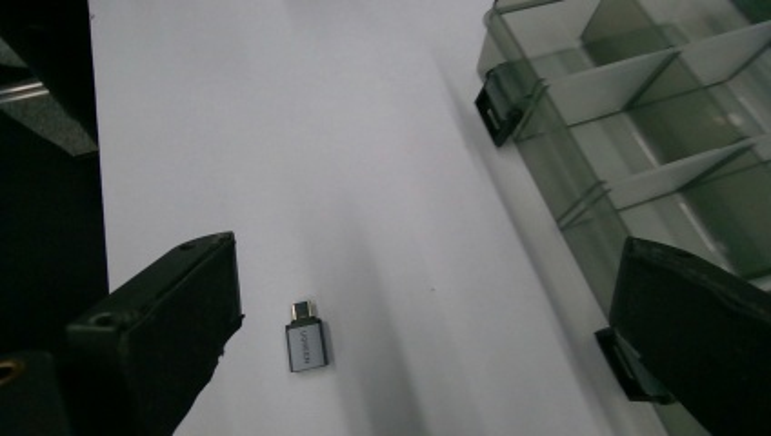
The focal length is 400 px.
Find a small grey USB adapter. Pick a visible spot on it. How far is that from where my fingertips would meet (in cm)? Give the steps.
Where the fingertips would meet: pixel (416, 240), depth ≈ 11.2 cm
Small grey USB adapter: pixel (306, 346), depth ≈ 15.3 cm
Ahead = object depth - fingertip depth = 15.3 - 11.2 = 4.1 cm
Right of the fingertips ≈ -3.9 cm
Down from the fingertips ≈ 4.3 cm
Total distance = √(ahead² + right² + down²) = √(4.1² + (-3.9)² + 4.3²) = 7.1 cm
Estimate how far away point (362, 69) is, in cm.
21.5
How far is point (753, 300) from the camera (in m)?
0.062
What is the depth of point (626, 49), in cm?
18.9
